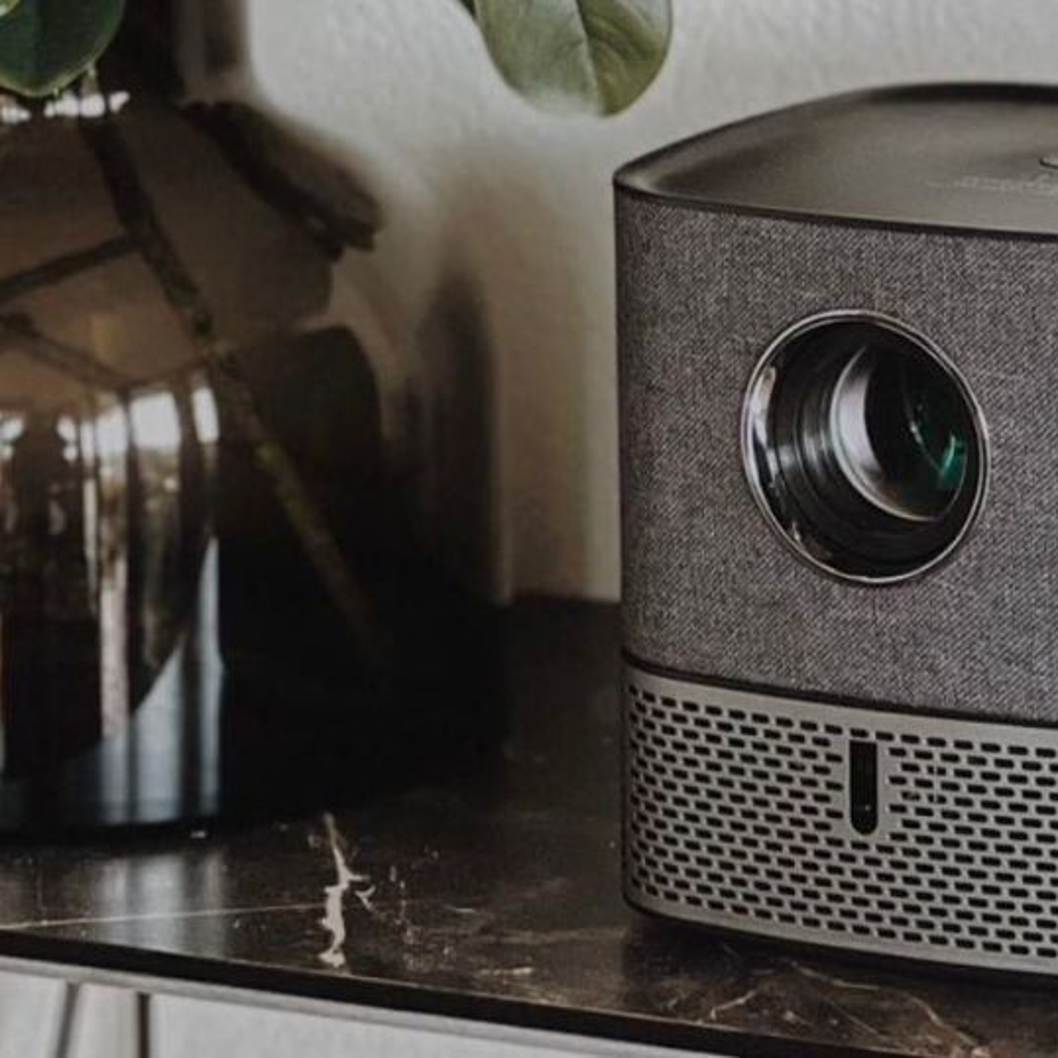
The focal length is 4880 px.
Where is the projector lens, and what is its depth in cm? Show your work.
Pixel: (862, 445)
Opposite edges: (811, 319), (915, 575)
Apparent span = sqrt((915 - 811)^2 + (575 - 319)^2) = 276 px
True span ≈ 5.8 cm
Depth = focal length * true span / apparent span = 4880 * 5.8 / 276 = 102.6 cm
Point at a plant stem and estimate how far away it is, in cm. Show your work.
Pixel: (233, 384)
Opposite edges: (87, 120), (382, 669)
Apparent span = sqrt((382 - 87)^2 + (669 - 120)^2) = 623 px
True span ≈ 14.2 cm
Depth = focal length * true span / apparent span = 4880 * 14.2 / 623 = 111.2 cm
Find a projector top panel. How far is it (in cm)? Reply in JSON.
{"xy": [1039, 164], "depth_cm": 102.9}
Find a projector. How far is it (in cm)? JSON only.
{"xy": [1039, 526], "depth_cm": 97.8}
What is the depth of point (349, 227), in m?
1.146
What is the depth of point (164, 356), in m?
1.101
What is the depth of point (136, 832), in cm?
111.7
